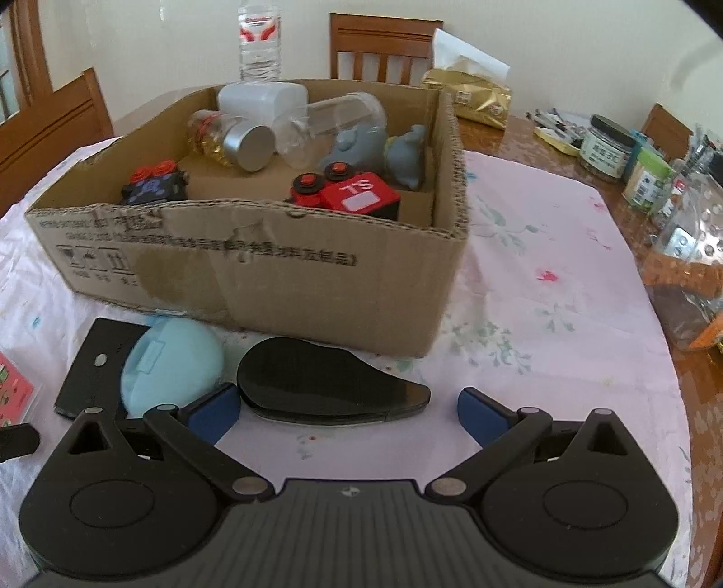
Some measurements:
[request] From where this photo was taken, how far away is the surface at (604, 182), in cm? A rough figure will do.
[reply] 33
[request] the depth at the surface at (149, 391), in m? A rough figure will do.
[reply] 0.13
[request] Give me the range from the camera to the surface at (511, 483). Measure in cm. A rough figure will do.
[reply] 5
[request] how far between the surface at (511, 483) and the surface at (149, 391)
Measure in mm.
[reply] 139
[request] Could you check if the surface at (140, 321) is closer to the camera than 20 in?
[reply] yep
